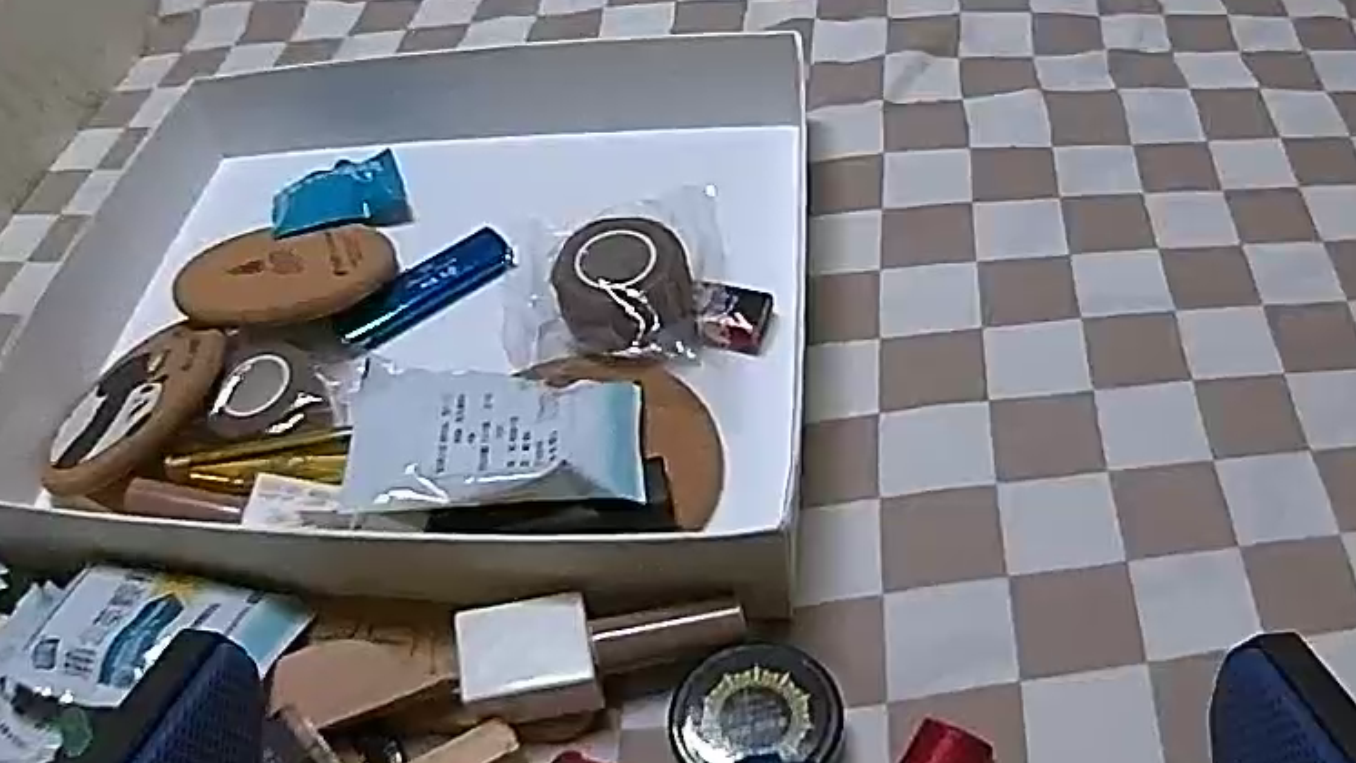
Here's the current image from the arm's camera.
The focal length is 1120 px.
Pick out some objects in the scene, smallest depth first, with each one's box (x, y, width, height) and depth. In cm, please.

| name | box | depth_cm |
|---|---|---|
| small white box | [454, 594, 149, 131] | 30.4 |
| white plastic packet | [13, 565, 296, 143] | 30.6 |
| white plastic packet | [342, 360, 305, 152] | 35.3 |

